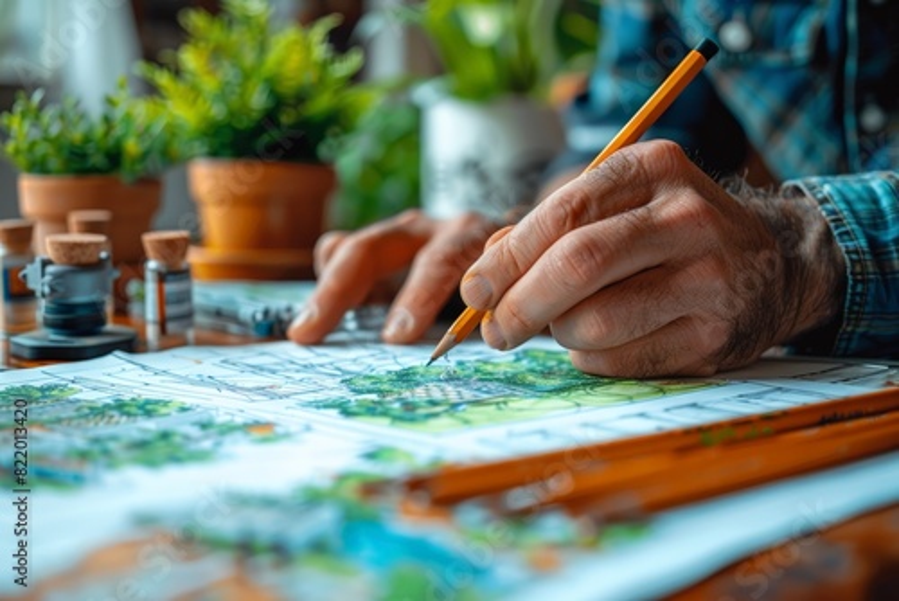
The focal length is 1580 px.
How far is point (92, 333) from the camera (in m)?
0.968
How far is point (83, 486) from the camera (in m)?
0.686
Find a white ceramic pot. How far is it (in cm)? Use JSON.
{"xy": [484, 152], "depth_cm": 164.8}
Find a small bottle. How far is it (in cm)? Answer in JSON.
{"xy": [168, 290], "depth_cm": 99.5}
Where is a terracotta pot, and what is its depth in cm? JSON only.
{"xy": [259, 204], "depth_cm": 126.7}
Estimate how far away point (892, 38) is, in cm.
128.2
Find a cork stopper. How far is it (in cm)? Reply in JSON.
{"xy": [76, 249], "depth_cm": 95.0}
